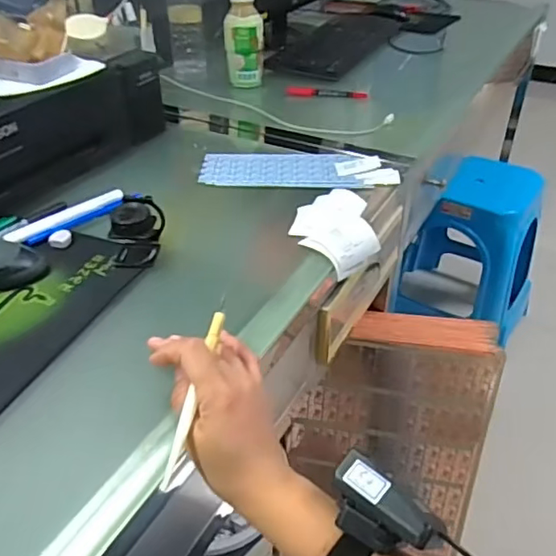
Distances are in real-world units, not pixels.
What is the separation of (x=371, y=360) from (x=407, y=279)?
40.30 inches

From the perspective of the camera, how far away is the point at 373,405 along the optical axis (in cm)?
87.9

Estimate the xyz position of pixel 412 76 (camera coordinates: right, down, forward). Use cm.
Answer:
(51.1, -76.4, 211.2)

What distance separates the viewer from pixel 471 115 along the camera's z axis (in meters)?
1.871

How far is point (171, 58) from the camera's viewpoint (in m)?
1.111

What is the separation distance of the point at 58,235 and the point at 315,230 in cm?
27.6

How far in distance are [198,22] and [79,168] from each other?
0.504 m

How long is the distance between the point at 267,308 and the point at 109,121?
400mm

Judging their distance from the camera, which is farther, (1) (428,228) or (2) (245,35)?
(1) (428,228)

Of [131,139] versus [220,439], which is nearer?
[220,439]

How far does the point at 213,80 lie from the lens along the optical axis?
1161 mm

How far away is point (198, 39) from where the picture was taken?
43.68 inches

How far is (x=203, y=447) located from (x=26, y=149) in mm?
443

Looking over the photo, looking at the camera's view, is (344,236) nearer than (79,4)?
Yes

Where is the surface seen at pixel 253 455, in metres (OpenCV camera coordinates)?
(-0.016, 0.118, 0.374)

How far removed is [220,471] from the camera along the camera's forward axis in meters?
0.374

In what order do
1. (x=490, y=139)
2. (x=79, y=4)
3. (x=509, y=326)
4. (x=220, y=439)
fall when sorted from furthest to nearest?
(x=490, y=139)
(x=509, y=326)
(x=79, y=4)
(x=220, y=439)

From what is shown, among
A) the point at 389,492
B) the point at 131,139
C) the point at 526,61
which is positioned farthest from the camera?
the point at 526,61

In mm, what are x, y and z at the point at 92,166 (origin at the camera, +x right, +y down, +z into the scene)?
(-256, -155, 772)

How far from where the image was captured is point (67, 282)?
0.544m

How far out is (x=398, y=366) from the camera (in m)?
0.850

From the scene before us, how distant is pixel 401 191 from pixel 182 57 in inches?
24.33

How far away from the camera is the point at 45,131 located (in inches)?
26.00
